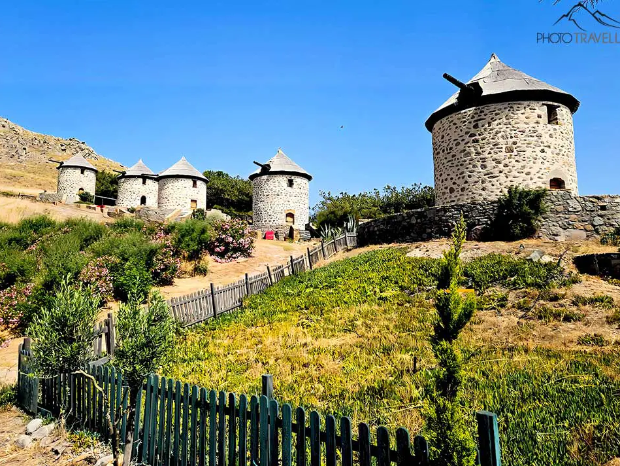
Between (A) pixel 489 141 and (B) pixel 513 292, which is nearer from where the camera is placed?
(B) pixel 513 292

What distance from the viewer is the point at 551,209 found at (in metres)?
12.7

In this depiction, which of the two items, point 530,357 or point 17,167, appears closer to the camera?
point 530,357

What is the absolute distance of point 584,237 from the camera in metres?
12.2

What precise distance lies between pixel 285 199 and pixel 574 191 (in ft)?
76.4

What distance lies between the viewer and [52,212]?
1064 inches

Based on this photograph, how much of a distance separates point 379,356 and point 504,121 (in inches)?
479

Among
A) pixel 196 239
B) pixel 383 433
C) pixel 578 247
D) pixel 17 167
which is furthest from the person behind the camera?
pixel 17 167

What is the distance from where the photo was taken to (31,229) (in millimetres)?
19609

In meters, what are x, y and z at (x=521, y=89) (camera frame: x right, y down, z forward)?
(8.20, -5.54, 14.53)

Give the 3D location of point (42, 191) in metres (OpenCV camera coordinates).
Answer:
(-39.62, -6.13, 53.29)

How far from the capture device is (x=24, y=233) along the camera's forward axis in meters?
18.2

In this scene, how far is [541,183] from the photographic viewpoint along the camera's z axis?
47.2 feet

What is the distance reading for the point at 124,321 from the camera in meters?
4.17

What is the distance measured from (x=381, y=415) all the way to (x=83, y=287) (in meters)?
12.0

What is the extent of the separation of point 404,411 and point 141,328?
3389mm

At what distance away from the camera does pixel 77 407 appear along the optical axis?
5293mm

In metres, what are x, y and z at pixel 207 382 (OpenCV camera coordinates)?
(-1.78, 2.58, 6.30)

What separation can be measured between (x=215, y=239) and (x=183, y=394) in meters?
17.6

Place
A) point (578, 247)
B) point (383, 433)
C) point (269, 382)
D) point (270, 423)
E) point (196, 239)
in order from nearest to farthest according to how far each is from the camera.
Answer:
point (383, 433), point (270, 423), point (269, 382), point (578, 247), point (196, 239)

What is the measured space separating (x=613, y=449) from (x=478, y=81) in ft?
52.1

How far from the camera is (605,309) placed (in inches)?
301

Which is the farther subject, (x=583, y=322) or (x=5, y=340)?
(x=5, y=340)
